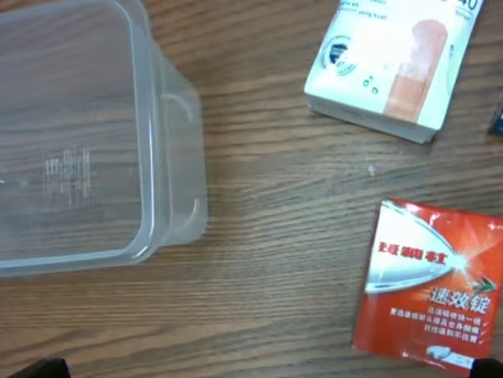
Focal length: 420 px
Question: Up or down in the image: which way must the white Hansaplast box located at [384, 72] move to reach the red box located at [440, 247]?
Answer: down

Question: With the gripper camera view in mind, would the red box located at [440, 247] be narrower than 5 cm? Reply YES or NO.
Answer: NO

